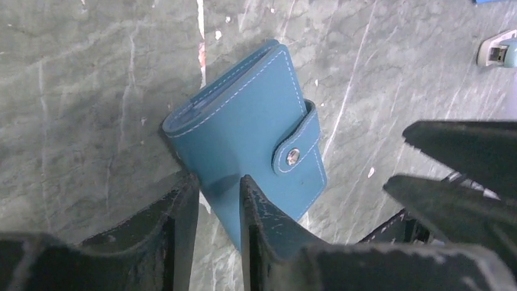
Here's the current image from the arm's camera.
Operator: Identify whether the card holder at pixel column 243, row 130 is left or right of the gripper in the image.
(a) left
(b) right
Robot: b
Operator: How far is the card holder at pixel column 243, row 130 from where the picture was taken?
(a) 10 centimeters
(b) 15 centimeters
Robot: b
